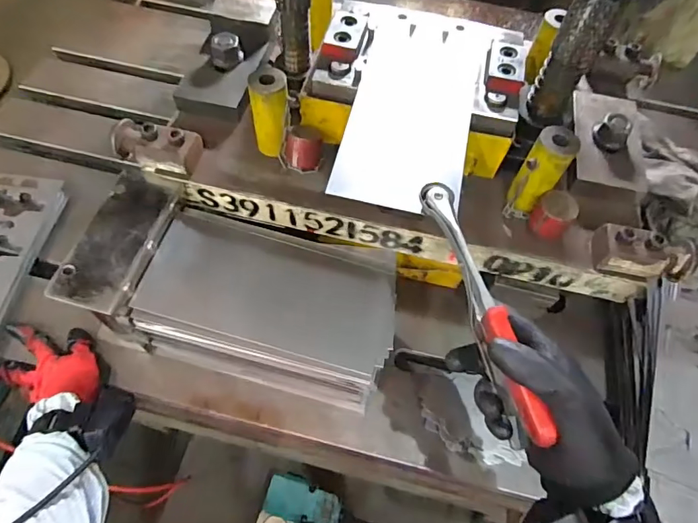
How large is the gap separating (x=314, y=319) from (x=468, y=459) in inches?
9.10

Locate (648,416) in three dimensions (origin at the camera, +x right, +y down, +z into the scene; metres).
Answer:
(0.321, 0.166, 0.497)

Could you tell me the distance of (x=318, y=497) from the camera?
1.204m

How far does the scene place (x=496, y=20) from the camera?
1265mm

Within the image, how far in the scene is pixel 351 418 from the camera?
1.781 feet

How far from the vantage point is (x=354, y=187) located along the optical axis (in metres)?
0.422

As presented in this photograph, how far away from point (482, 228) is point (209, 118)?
1.192 feet

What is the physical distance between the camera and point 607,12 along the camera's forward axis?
41.5 centimetres

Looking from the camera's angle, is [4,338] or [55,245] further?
[55,245]

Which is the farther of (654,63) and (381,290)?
(654,63)

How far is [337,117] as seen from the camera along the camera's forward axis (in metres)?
0.522

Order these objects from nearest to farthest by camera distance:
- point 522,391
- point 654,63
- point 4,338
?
1. point 522,391
2. point 4,338
3. point 654,63

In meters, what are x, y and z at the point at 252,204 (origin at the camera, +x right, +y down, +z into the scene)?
(-0.111, -0.066, 0.531)

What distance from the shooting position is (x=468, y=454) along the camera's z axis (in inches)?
20.32

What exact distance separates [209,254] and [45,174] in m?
0.321

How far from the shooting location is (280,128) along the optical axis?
497 millimetres

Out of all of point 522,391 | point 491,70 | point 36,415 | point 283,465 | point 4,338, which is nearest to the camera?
point 522,391

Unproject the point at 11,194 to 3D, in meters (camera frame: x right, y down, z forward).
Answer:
(-0.466, -0.093, 0.637)

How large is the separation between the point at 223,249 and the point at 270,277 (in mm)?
60

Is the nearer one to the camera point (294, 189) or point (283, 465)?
point (294, 189)

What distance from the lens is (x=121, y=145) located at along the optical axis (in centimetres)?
51.3

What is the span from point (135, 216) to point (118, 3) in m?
0.637

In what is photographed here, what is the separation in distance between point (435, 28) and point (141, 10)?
2.170 ft
